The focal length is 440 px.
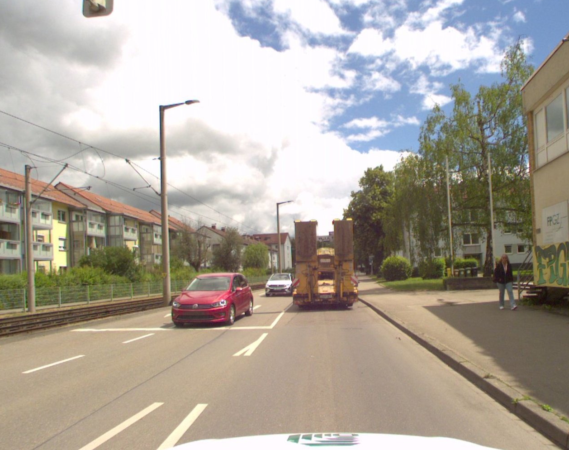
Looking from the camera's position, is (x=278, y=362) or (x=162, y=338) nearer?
(x=278, y=362)

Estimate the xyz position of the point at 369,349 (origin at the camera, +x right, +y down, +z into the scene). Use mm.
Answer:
(1721, 2480, 8525)

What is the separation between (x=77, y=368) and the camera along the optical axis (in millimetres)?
7680

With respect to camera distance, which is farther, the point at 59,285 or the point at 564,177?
the point at 59,285

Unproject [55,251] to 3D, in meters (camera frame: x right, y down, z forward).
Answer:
(-20.77, 2.53, 41.83)

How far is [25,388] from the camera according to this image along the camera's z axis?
6468 mm

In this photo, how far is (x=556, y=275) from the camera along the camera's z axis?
11150 mm

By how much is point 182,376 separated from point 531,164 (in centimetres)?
1577

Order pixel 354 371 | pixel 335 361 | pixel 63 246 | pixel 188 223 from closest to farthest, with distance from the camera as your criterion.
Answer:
pixel 354 371 < pixel 335 361 < pixel 63 246 < pixel 188 223

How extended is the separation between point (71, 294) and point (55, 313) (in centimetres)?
563

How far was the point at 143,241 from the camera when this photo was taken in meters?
56.0

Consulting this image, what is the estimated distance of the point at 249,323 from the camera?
13642 millimetres

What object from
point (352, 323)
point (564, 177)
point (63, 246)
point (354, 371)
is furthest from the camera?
point (63, 246)

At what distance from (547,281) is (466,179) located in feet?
60.7

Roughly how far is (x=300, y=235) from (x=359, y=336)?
6821 mm

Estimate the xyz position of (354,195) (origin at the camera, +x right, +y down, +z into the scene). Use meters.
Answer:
(10.74, -4.15, 65.74)

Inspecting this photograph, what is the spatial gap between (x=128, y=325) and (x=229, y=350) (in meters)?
6.71

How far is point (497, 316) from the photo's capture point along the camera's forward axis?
1138 cm

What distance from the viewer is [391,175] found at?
31.8m

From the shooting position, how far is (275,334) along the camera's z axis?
11077mm

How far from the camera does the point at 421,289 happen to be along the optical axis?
87.3ft

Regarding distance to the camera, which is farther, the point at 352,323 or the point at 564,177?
the point at 564,177

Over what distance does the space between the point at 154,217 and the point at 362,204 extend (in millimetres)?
31967
